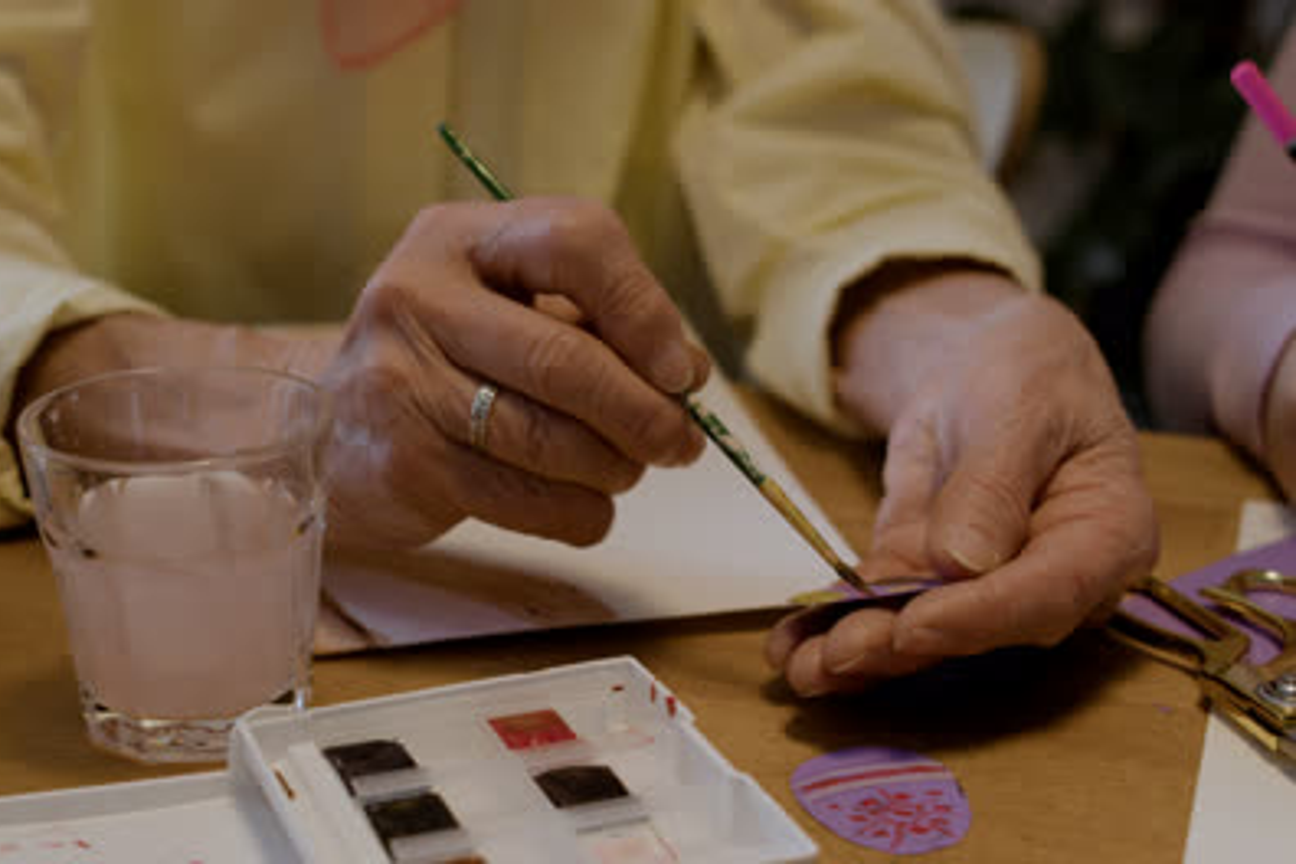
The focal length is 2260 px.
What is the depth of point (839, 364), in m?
0.771
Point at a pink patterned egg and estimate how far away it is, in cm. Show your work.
Pixel: (885, 800)
Opposite edges: (793, 777), (970, 819)
Size in the image = sqrt((970 - 793)**2 + (819 - 777)**2) = 182 px
True size ~ 4.3 cm
Distance = focal length * true size / size in the image = 2260 * 4.3 / 182 = 53.4 cm
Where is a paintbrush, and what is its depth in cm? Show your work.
Pixel: (698, 414)
Opposite edges: (440, 126), (862, 590)
Size in the image = sqrt((862 - 440)**2 + (590 - 126)**2) = 627 px
True size ~ 16.6 cm
Distance = focal length * true size / size in the image = 2260 * 16.6 / 627 = 59.8 cm
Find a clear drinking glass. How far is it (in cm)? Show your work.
Pixel: (181, 548)
Opposite edges: (175, 371), (188, 760)
Size in the image = sqrt((188 - 175)**2 + (760 - 371)**2) = 389 px
True size ~ 9.3 cm
Distance = focal length * true size / size in the image = 2260 * 9.3 / 389 = 54.0 cm
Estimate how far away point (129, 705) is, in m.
0.546
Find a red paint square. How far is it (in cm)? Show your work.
Pixel: (531, 728)
Opposite edges: (489, 724), (571, 728)
Size in the image = sqrt((571 - 489)**2 + (728 - 724)**2) = 82 px
True size ~ 1.9 cm
Distance = focal length * true size / size in the image = 2260 * 1.9 / 82 = 52.4 cm
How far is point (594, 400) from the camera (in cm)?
58.1
